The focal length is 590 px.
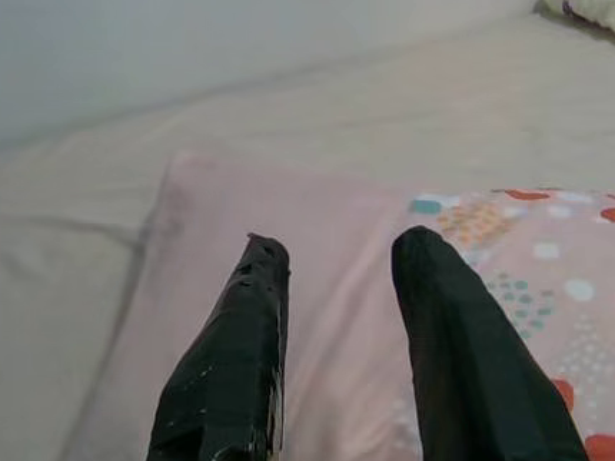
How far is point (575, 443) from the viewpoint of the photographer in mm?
64

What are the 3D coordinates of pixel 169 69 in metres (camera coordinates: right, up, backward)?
(-0.215, 0.251, -0.888)

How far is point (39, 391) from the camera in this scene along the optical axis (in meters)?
0.547

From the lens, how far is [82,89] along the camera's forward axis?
0.846 metres

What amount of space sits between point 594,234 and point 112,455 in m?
0.365

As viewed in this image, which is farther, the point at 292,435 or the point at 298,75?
the point at 298,75

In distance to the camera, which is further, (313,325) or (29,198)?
(29,198)

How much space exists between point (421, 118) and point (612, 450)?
62.4 centimetres

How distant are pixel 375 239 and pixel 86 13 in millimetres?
598

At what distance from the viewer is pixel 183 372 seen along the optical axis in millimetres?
73

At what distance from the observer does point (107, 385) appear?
1.341ft

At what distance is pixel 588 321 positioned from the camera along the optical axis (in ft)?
1.199

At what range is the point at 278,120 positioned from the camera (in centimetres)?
87.2

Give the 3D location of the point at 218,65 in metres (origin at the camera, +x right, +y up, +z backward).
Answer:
(-0.144, 0.267, -0.921)

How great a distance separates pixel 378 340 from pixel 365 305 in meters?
0.026

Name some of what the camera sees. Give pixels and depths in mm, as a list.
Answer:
- pillow [591,330]: 361 mm

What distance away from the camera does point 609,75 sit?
0.964 metres
